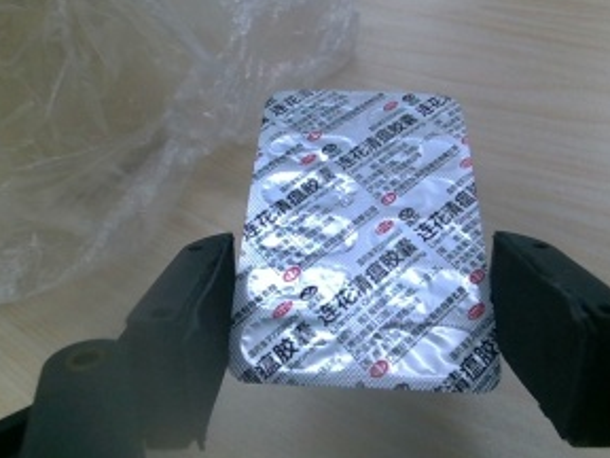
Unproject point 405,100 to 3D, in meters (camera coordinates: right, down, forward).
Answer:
(0.027, -0.035, 0.124)

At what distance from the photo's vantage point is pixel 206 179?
0.211 metres

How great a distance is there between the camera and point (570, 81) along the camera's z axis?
21.7cm

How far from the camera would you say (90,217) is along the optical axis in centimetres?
19.6

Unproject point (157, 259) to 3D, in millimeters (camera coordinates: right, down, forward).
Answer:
(-59, 13, 188)

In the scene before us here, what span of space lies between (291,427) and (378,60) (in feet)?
0.623

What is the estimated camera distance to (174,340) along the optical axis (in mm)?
68

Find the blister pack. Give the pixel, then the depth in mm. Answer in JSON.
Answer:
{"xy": [363, 238], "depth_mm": 93}

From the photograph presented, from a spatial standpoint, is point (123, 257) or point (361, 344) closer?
point (361, 344)

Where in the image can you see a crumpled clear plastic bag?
(34, 143)

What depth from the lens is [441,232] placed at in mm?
93

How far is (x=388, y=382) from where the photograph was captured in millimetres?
81

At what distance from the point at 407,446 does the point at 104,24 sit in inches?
7.04

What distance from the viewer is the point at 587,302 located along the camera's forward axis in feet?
0.222

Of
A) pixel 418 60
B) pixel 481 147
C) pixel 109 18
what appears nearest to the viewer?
pixel 109 18

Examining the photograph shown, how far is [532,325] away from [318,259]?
4.0 centimetres

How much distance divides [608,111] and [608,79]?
24 millimetres

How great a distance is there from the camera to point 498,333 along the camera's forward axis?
0.286ft

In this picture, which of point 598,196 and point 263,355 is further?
point 598,196
